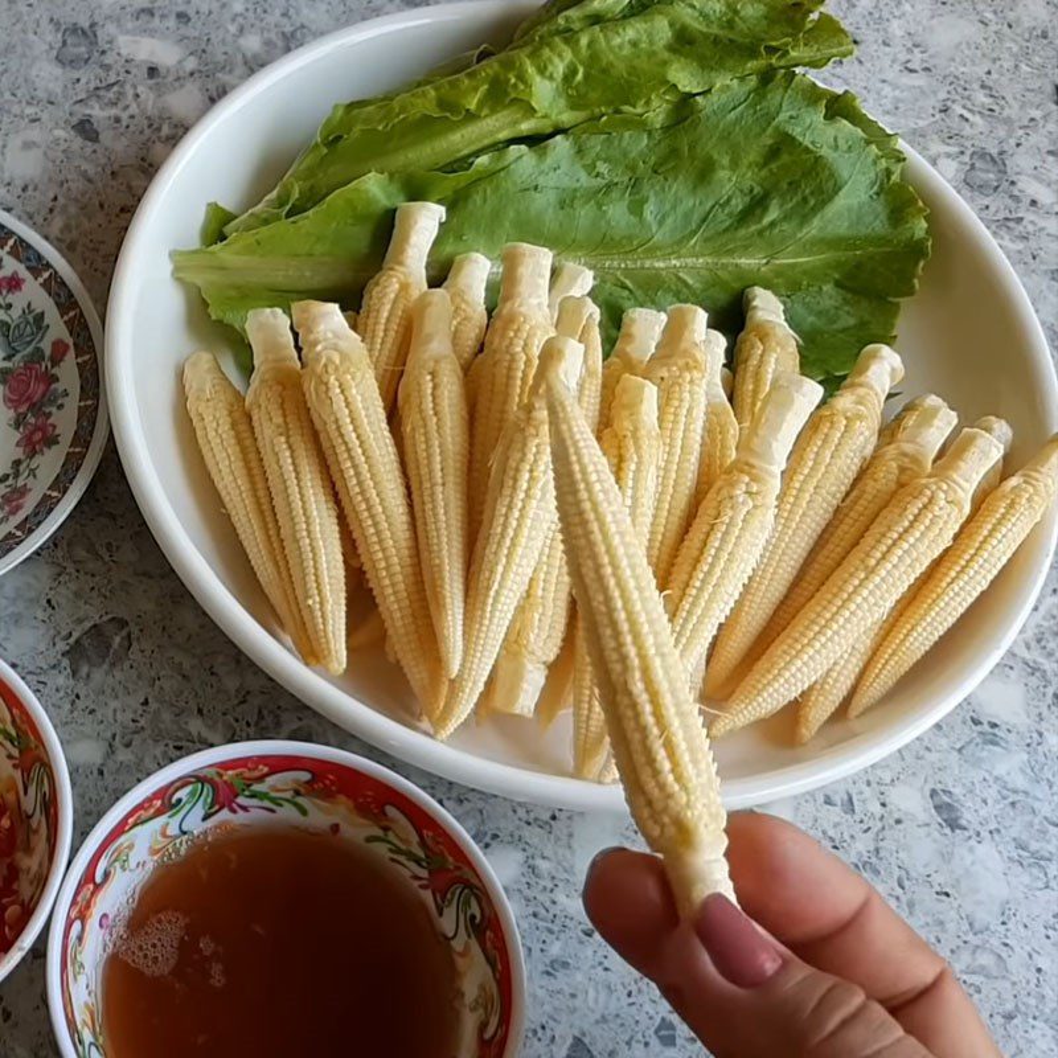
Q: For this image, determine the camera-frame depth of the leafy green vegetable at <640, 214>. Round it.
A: 50 centimetres
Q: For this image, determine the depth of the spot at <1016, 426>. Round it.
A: 51 centimetres
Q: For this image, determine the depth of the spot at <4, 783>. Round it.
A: 41 centimetres
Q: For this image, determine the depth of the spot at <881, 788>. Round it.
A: 49 centimetres
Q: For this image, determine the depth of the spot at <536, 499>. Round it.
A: 44 centimetres
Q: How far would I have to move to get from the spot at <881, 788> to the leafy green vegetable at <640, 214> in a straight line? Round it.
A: 16 centimetres
